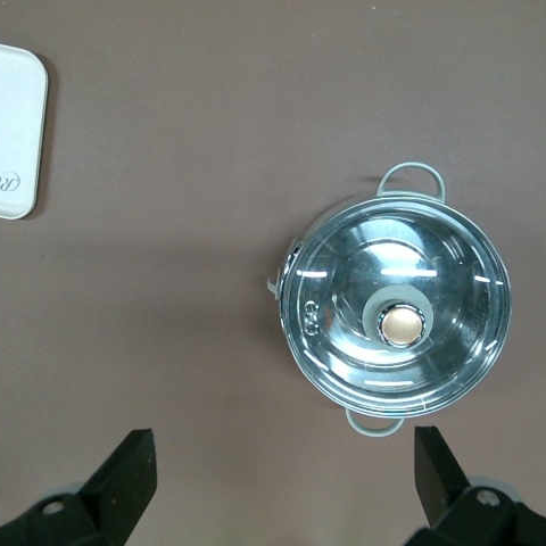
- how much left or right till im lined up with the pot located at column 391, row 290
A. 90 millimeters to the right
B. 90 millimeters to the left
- A.
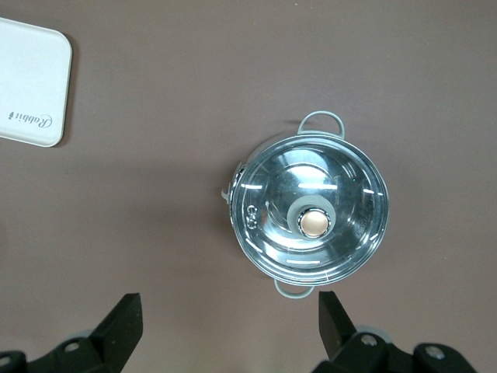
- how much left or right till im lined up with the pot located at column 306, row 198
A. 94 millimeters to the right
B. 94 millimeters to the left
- A.
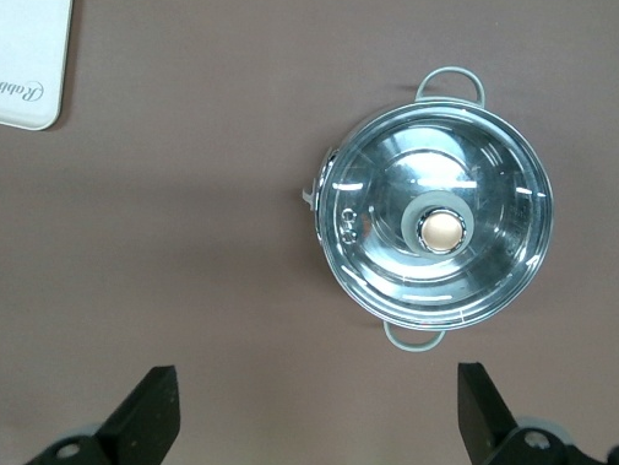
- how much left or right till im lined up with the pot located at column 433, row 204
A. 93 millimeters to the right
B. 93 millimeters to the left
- A.
